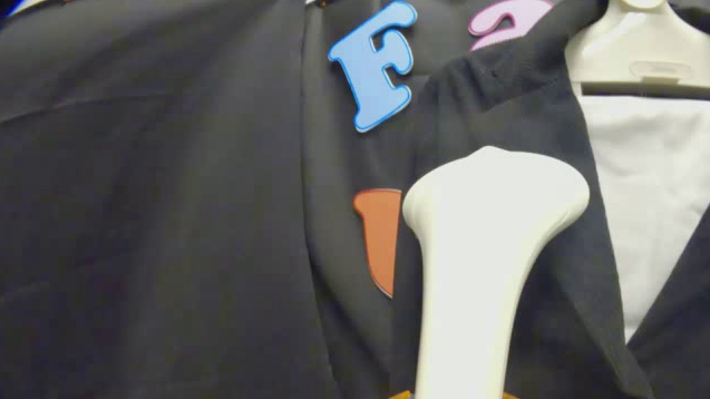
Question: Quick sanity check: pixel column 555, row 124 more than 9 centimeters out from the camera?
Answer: yes

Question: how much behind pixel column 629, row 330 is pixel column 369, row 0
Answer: 68.8 centimeters behind.

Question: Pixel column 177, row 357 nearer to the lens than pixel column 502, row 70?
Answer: no

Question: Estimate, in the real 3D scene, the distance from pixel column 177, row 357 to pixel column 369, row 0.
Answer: About 113.2 centimeters apart.

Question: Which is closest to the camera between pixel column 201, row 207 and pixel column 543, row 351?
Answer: Looks like pixel column 543, row 351.

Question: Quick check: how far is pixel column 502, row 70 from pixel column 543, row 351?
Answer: Estimated: 24.4 centimeters.

